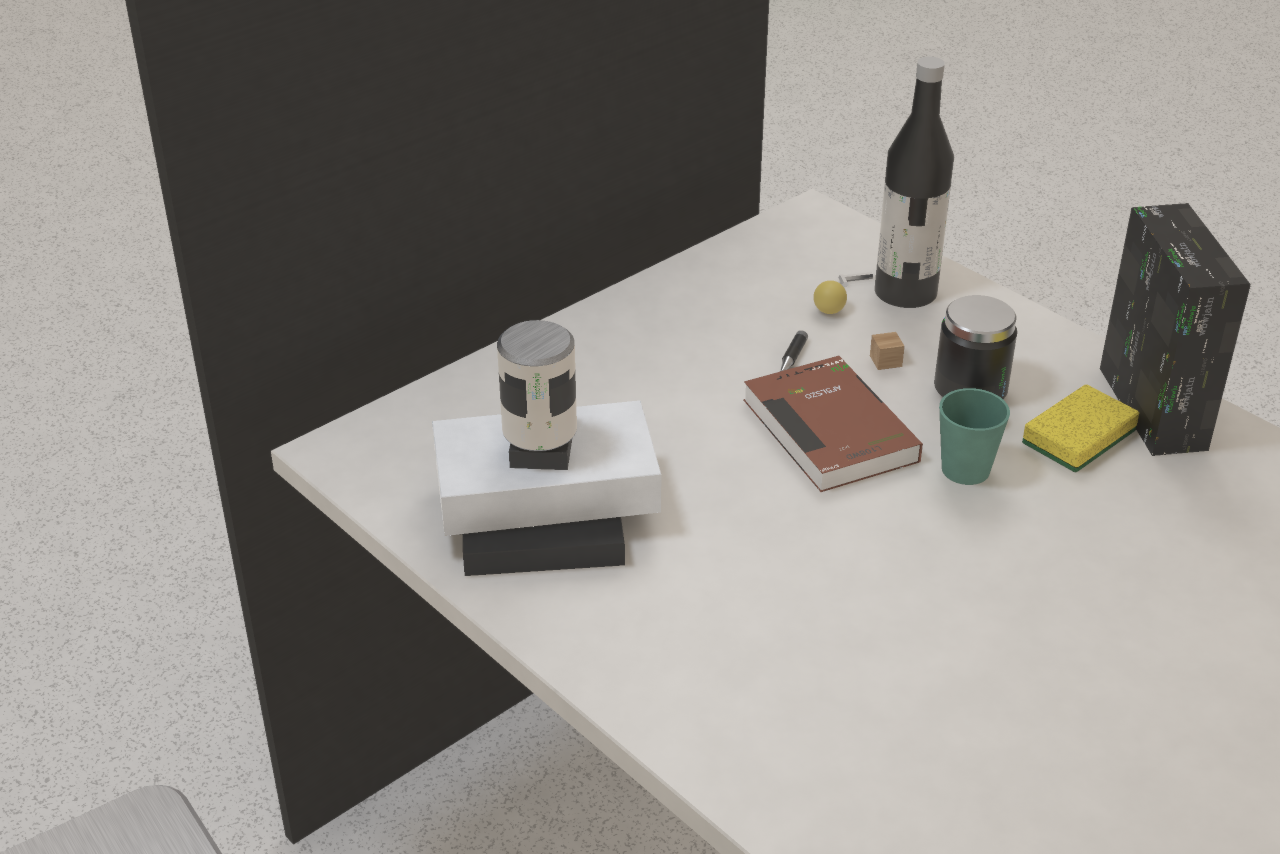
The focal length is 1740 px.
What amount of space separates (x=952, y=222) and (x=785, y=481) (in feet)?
6.509

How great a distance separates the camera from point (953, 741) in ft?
5.040

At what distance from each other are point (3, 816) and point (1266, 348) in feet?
7.749

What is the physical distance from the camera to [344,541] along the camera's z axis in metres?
2.165

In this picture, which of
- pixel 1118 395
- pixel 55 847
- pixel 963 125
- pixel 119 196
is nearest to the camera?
pixel 55 847

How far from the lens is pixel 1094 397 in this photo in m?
1.896

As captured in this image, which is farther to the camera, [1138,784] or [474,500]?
[474,500]

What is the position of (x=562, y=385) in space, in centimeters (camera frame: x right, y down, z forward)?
(-7.4, -4.0, 165.8)

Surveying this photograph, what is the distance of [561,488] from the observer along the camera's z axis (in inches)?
66.82

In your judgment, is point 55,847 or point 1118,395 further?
point 1118,395

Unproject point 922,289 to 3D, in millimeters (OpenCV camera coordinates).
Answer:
(336, -163, 2069)

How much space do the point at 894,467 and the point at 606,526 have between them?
329 millimetres

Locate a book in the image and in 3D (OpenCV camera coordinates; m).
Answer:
[832,423], at (0.206, -0.004, 1.860)

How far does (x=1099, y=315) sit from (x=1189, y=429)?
5.267 ft

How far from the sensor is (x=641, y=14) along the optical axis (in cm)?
209.4

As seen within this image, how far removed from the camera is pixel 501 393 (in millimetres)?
1680

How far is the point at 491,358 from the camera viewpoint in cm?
200.0

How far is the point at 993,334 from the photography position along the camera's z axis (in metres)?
1.861

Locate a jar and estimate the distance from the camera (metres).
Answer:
[976,346], 1.870 metres
